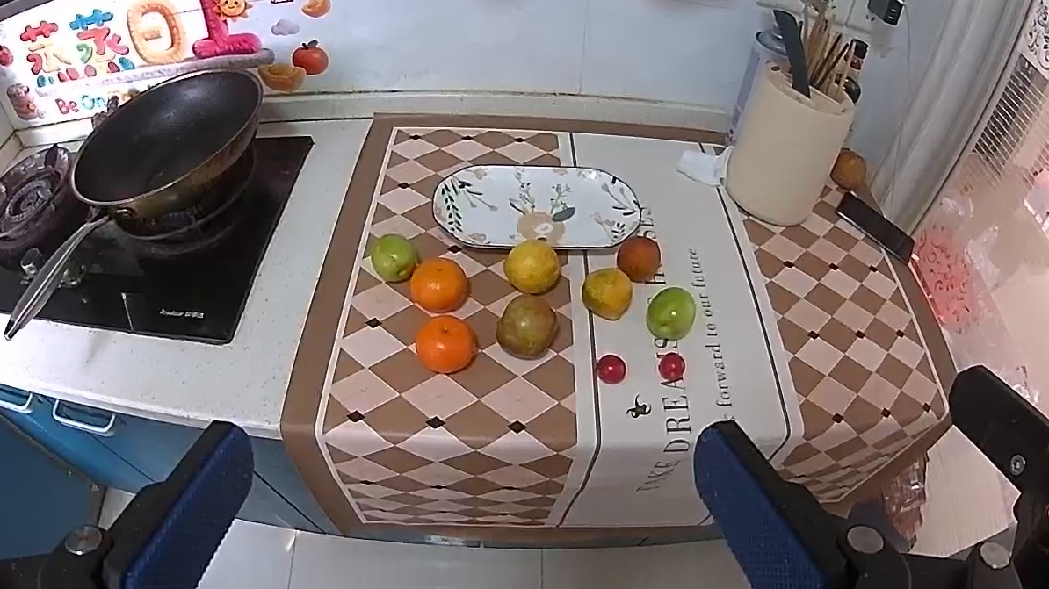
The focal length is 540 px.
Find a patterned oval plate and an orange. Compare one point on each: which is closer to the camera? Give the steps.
Patterned oval plate: at (489, 207), depth: about 73.0 cm
Orange: at (445, 346), depth: about 55.1 cm
Comparison: 55.1 < 73.0
Answer: orange
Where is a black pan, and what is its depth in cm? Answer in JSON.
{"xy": [167, 147], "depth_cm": 74.3}
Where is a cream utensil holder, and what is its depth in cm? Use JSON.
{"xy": [792, 136], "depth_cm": 61.6}
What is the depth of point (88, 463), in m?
0.919
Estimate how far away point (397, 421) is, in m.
0.535
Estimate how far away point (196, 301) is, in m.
0.634
